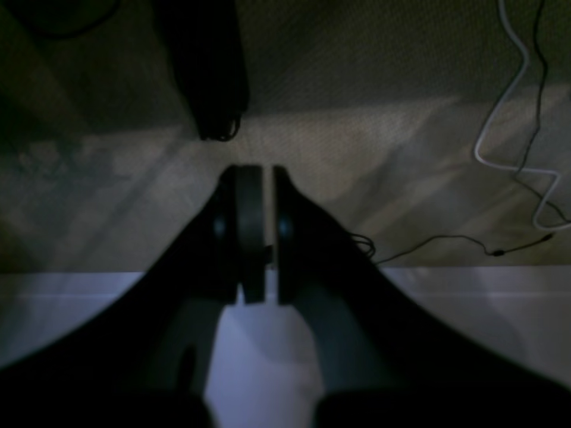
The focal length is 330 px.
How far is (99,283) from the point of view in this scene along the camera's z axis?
1240 mm

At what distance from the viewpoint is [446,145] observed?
72.7cm

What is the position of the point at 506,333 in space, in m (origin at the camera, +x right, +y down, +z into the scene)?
(0.713, 0.387, 1.094)

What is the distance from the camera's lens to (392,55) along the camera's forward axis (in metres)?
0.57

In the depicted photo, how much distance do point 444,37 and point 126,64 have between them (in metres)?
0.55

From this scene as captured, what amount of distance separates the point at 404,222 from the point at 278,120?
1.618 ft

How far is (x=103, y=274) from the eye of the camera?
1.24 m

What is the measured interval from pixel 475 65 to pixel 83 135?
78.8 cm

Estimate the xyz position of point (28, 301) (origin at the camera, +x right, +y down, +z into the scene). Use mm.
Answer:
(-1007, 344, 1208)

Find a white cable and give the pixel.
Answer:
(491, 119)

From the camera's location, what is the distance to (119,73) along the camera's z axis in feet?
1.90

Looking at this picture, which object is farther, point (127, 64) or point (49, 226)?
point (49, 226)

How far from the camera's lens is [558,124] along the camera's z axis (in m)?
0.69

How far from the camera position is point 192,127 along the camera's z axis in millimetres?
676

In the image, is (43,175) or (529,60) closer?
(529,60)

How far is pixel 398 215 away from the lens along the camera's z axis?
91.5 cm

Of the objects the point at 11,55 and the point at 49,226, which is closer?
the point at 11,55

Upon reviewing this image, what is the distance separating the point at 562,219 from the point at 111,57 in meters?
1.17
